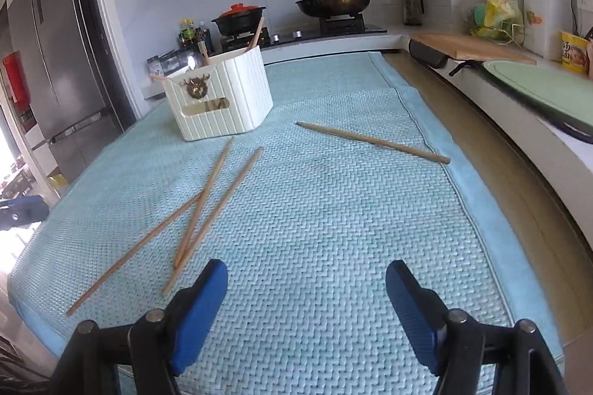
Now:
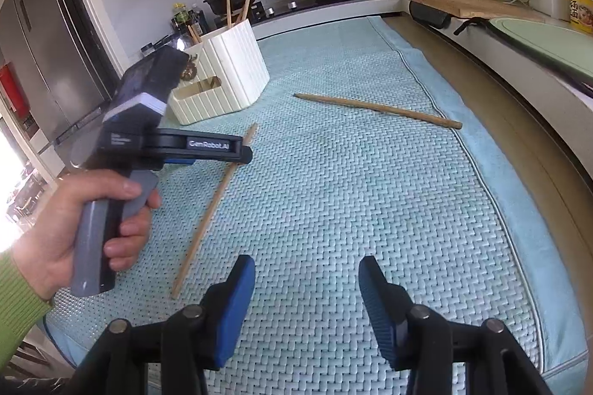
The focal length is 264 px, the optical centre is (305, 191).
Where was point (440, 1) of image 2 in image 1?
[438, 41]
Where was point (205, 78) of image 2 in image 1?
[213, 99]
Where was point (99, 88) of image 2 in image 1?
[101, 93]
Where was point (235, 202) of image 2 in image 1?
[239, 217]
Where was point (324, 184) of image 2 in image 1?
[323, 206]
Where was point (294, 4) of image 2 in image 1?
[299, 34]
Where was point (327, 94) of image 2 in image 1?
[327, 124]
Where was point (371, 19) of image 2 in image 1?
[371, 54]
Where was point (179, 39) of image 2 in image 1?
[190, 57]
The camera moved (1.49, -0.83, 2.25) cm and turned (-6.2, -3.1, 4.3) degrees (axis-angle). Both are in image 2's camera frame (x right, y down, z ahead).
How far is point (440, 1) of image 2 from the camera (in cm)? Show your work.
In image 1: (438, 41)
Lens distortion: too large to triangulate
Estimated depth ≈ 39.2 cm
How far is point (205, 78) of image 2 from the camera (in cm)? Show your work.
In image 1: (213, 99)
Lens distortion: too large to triangulate
Estimated depth ≈ 35.3 cm
